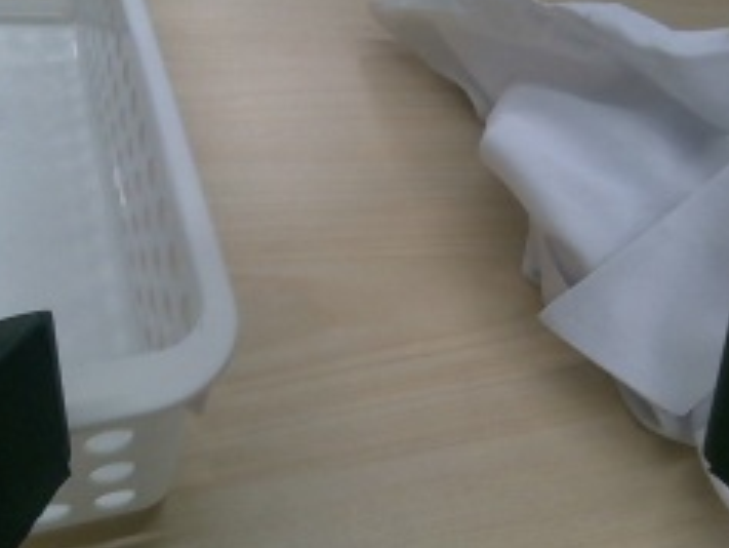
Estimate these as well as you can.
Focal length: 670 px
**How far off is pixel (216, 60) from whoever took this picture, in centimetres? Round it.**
Roughly 31 cm from the viewpoint.

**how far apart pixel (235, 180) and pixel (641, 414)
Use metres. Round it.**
Just about 0.16 m.

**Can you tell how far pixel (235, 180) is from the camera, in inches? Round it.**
Approximately 10 in.

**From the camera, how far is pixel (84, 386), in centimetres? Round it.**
10 cm.

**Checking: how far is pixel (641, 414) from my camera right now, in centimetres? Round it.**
I'd say 22 cm.

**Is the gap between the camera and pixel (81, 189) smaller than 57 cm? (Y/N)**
Y.

